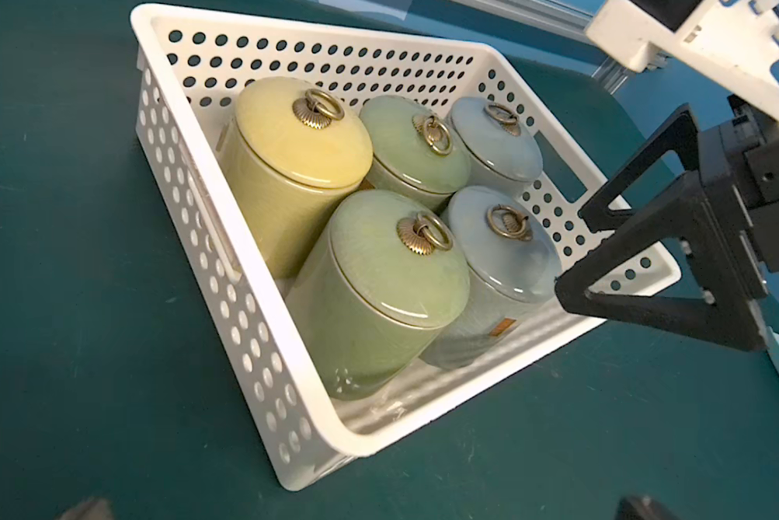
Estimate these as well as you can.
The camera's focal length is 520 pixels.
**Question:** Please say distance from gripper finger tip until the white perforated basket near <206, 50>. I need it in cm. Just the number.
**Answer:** 28.5

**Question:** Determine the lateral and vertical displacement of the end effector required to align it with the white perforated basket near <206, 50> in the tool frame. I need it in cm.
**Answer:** left 9.8; up 2.4

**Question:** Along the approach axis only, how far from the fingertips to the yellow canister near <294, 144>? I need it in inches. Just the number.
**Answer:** 7.2

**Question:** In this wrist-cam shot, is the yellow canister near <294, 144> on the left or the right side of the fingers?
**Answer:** left

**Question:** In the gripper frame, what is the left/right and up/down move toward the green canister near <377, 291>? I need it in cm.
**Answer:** right 0.5; down 4.7

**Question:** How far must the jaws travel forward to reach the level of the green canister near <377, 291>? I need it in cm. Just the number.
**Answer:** 12.9

